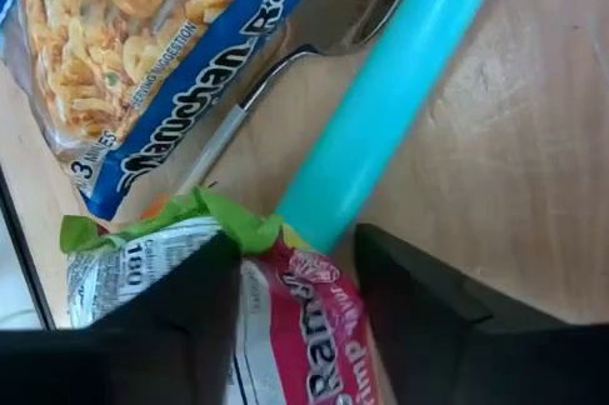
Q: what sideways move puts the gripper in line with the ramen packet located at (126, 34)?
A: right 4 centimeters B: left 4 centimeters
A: B
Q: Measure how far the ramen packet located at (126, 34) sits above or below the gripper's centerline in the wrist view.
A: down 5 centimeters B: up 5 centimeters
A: B
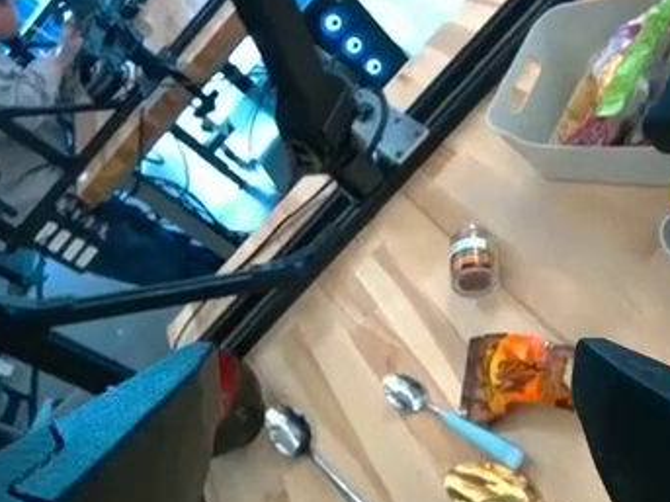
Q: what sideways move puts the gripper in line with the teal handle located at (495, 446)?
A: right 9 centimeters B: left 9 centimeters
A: A
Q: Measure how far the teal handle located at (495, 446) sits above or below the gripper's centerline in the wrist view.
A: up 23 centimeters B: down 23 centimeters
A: B
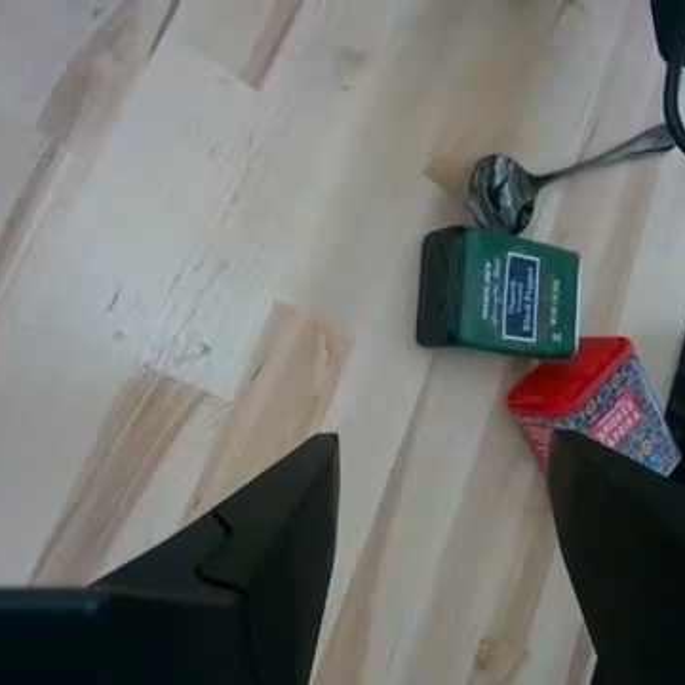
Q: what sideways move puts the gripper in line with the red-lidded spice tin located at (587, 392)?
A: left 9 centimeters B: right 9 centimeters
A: B
